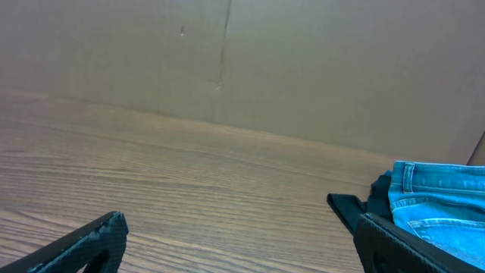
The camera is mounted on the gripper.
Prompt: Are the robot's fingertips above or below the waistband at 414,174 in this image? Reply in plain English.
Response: In the image, the robot's fingertips are below the waistband at 414,174.

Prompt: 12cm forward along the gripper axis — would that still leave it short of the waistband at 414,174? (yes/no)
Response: yes

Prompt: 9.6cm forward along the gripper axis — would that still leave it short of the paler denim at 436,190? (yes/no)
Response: yes

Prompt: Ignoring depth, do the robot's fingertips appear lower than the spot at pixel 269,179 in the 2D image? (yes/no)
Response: Yes.

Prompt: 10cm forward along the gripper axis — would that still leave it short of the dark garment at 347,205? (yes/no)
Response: yes

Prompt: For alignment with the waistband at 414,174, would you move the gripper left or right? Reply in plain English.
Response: It's right for the waistband at 414,174.

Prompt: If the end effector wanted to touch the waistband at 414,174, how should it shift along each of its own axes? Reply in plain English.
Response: In the gripper's frame, the offset from the fingertips to the waistband at 414,174 is 27.0cm to the right, 14.2cm down and 24.9cm forward.

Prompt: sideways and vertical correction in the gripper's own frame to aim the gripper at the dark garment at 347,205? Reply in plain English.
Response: Aligning the claw with the dark garment at 347,205 in the gripper's own frame takes 17.3cm to the right and 19.9cm down.

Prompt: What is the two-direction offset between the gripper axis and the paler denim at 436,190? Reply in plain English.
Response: Aligning the claw with the paler denim at 436,190 in the gripper frame takes 30.0cm to the right and 16.1cm down.

